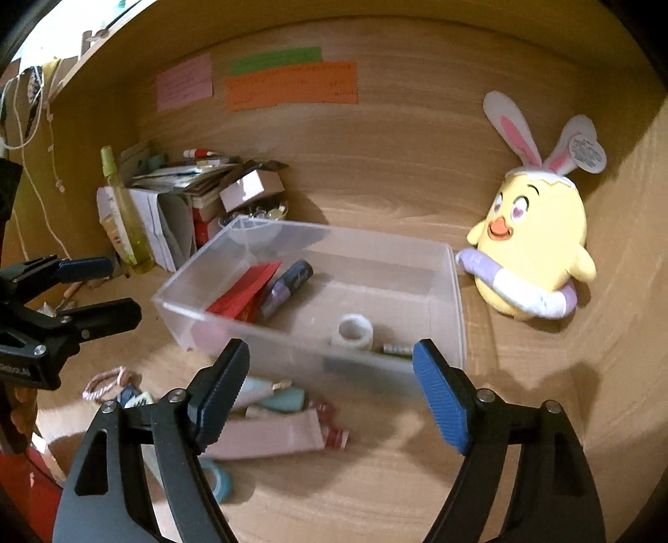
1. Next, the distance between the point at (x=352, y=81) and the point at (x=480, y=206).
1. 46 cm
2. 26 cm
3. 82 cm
2. 26 cm
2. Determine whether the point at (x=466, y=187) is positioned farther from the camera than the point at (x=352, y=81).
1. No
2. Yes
2. Yes
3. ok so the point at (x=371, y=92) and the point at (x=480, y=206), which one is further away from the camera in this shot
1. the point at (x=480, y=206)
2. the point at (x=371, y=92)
1. the point at (x=480, y=206)
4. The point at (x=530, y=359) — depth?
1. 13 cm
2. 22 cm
2. 22 cm
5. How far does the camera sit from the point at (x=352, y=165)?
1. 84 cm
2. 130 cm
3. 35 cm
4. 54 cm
3. 35 cm
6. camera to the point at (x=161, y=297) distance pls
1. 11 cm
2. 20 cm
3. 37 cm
2. 20 cm
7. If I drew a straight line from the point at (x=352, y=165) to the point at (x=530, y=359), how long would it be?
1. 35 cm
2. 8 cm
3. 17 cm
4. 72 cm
1. 35 cm
